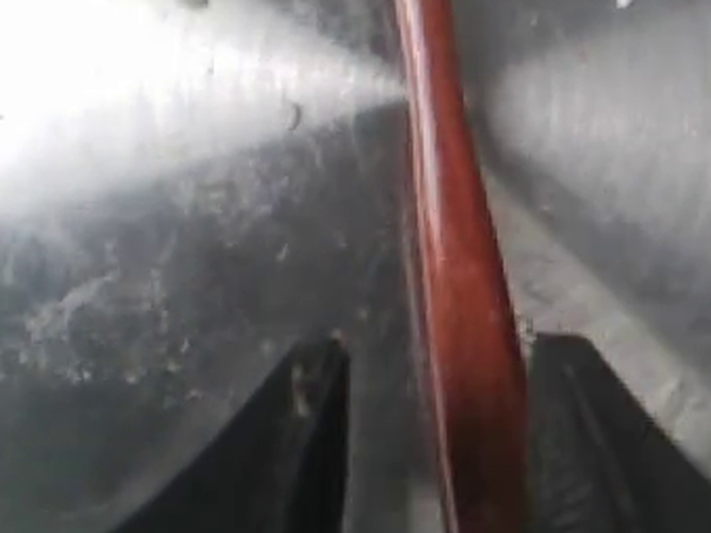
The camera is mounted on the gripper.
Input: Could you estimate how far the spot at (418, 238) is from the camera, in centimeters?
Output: Roughly 15.0 cm.
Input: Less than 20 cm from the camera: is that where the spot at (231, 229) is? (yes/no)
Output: yes
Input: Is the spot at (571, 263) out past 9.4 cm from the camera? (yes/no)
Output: yes
